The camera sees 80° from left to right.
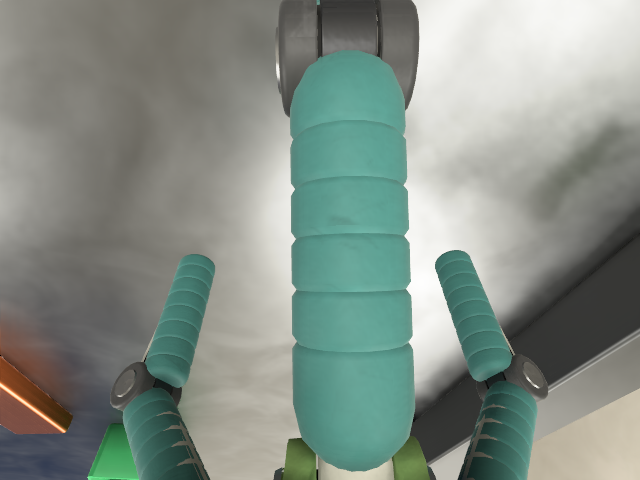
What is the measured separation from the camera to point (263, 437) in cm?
43.0

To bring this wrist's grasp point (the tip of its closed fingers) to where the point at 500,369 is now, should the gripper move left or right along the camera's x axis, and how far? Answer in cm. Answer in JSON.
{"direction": "right", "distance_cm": 5.2}

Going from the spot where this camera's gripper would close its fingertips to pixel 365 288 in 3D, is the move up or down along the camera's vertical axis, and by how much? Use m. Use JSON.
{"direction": "down", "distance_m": 0.017}

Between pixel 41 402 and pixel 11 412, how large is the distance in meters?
0.02

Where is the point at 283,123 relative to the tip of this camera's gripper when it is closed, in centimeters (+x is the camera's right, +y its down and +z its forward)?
(-1.7, -3.6, 2.9)

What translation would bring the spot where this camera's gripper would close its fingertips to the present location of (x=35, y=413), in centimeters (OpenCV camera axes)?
(-24.7, 16.1, 19.5)

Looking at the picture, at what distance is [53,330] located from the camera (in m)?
0.27

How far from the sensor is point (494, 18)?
133 millimetres

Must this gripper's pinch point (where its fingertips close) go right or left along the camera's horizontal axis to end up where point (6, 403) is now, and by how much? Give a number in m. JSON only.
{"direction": "left", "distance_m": 0.258}

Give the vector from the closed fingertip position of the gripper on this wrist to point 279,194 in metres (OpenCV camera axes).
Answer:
(-0.022, -0.010, 0.055)

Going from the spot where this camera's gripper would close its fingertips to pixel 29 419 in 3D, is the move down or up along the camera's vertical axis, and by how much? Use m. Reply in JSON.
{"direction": "down", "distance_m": 0.171}

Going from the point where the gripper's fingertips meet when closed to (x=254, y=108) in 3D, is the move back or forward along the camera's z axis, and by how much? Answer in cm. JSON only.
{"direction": "forward", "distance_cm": 2.4}

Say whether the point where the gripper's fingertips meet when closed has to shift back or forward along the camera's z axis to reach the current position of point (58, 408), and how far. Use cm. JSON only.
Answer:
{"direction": "forward", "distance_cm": 21.9}

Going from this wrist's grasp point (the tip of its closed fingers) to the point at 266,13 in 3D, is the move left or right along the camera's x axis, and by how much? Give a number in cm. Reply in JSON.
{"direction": "left", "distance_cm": 2.1}

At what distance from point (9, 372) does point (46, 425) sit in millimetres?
83

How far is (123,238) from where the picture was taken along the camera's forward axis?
0.20 meters

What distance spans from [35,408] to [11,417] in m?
0.03

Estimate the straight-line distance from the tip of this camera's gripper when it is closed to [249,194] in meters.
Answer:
0.07

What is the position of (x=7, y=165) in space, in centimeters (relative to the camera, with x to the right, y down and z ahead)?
(-14.1, -3.4, 17.1)

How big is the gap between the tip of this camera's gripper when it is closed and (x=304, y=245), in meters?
0.09
